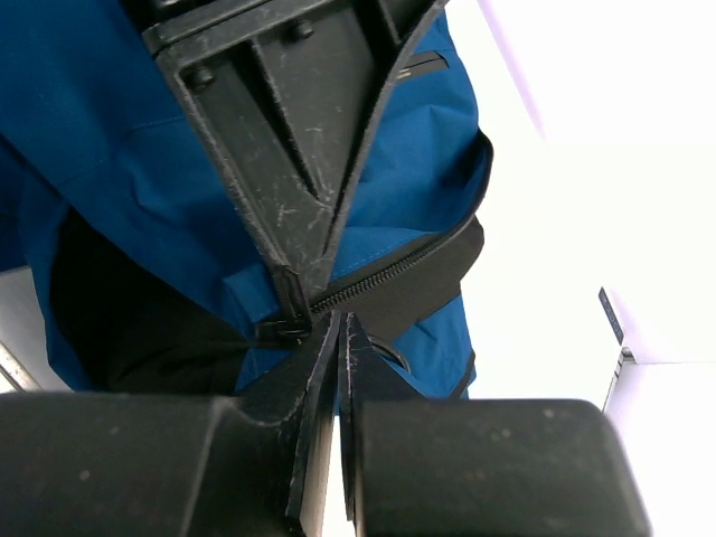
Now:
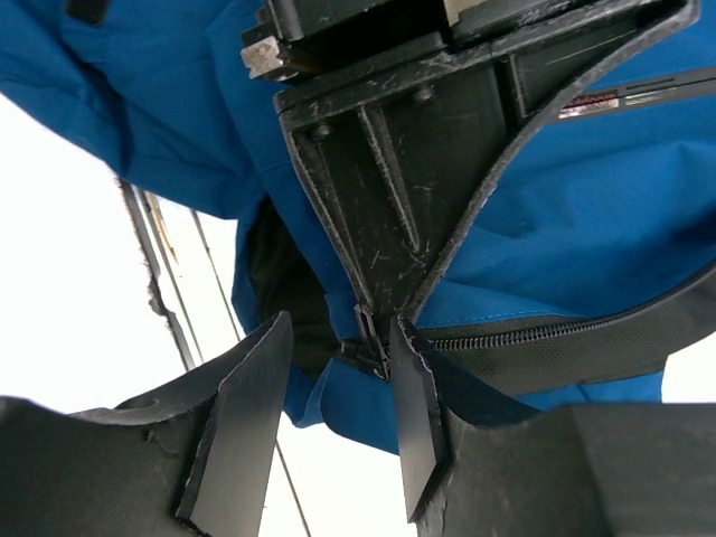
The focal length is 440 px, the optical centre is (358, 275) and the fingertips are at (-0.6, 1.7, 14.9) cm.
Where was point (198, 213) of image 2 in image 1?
out of view
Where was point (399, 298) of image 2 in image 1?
[314, 249]
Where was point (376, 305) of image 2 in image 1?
[292, 264]
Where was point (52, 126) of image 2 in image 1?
out of view
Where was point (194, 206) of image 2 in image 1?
out of view
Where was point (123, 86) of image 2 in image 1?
out of view
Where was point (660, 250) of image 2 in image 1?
[437, 193]
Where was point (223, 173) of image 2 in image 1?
out of view
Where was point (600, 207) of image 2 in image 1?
[404, 156]
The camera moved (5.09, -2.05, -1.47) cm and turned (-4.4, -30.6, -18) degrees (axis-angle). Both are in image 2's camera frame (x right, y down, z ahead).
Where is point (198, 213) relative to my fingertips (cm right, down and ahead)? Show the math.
Match in image 1: out of view, so can't triangulate
Estimated depth ≈ 30.4 cm
Right of the camera = (x - centre x) * depth / focal length = (198 - 358) * 30.4 / 440 = -11.1 cm
Down from the camera = (y - centre y) * depth / focal length = (213 - 275) * 30.4 / 440 = -4.3 cm
Offset = (right, down, depth) - fingertips = (-11.1, -4.3, 30.4) - (-0.6, 1.7, 14.9) = (-10.5, -6.0, 15.5) cm
Between the fingers? no
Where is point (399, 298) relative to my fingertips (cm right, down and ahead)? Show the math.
Match in image 1: (314, 249)
Lens distortion: small
With the camera's turn undone = (314, 249) rotated by (4.4, 30.6, 18) degrees = (577, 237)
Disparity in x = 577 - 399 = 178 px
Pixels from centre = 577 - 358 = 219 px
Depth = (focal length * move right - pixels from centre * move ahead) / disparity = (440 * 5.09 - 219 * (-1.47)) / 178 = (2239.6 - (-321.93)) / 178 = 2561.53 / 178 = 14.4 cm
Right of the camera = (x - centre x) * depth / focal length = (399 - 358) * 14.4 / 440 = 1.3 cm
Down from the camera = (y - centre y) * depth / focal length = (298 - 275) * 14.4 / 440 = 0.8 cm
Offset = (right, down, depth) - fingertips = (1.3, 0.8, 14.4) - (-0.6, 1.7, 14.9) = (1.9, -0.9, -0.5) cm
Between the fingers? maybe
